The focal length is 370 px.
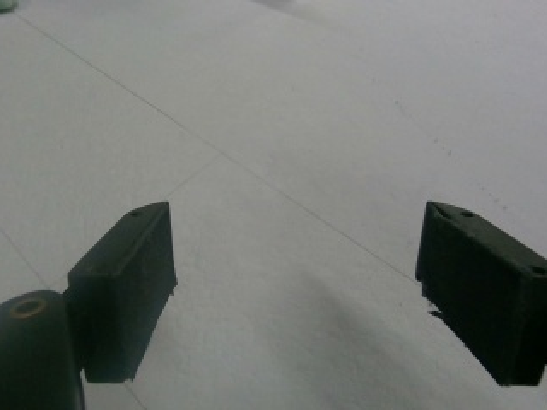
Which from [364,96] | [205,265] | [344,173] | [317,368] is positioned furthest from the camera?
[364,96]

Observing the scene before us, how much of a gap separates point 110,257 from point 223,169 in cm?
10.9

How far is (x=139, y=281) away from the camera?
0.248 ft

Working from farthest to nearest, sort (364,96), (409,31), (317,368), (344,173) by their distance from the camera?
(409,31) > (364,96) > (344,173) > (317,368)

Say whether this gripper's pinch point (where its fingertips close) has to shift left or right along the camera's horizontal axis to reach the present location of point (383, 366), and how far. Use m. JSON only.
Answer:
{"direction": "right", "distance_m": 0.032}

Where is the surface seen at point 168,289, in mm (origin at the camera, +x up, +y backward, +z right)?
(-22, -96, -27)

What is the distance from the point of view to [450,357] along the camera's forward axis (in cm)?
12.8

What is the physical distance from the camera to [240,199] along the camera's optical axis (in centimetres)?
16.5

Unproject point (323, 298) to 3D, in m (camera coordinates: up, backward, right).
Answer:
(-0.035, -0.139, 0.019)

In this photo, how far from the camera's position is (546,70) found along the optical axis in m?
0.22

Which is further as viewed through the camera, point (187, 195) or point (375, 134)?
point (375, 134)

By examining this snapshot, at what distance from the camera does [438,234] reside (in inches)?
3.58

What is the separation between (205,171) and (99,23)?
6.32 inches

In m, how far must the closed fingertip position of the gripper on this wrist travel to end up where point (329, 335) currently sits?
0.05

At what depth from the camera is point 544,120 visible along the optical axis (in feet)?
0.65

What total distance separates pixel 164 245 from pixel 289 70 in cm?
15.9

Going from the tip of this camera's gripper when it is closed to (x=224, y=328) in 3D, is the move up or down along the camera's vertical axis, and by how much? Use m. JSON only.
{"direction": "down", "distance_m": 0.038}

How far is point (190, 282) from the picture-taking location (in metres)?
0.14

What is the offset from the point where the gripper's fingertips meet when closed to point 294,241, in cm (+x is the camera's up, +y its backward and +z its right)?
(-0.9, -4.1, 0.3)

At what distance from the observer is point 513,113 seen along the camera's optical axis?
201 millimetres

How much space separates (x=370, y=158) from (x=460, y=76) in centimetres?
9.1

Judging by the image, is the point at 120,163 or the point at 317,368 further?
the point at 120,163

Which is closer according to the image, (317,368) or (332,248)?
(317,368)

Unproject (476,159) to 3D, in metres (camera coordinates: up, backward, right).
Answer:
(0.022, -0.181, 0.097)

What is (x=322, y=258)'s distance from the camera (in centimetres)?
14.9

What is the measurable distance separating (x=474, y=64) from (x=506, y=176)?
0.09 metres

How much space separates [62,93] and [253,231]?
0.474 ft
